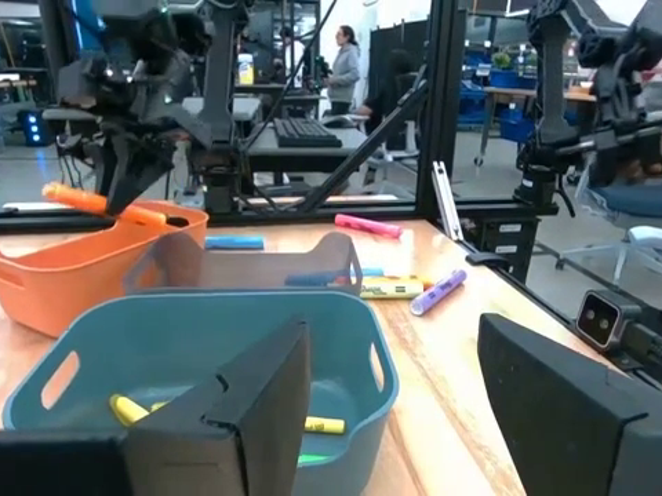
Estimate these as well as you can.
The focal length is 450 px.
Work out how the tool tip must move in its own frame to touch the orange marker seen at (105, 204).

250 mm to the left, 48 mm down and 328 mm forward.

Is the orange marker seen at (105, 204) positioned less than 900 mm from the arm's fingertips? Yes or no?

Yes.

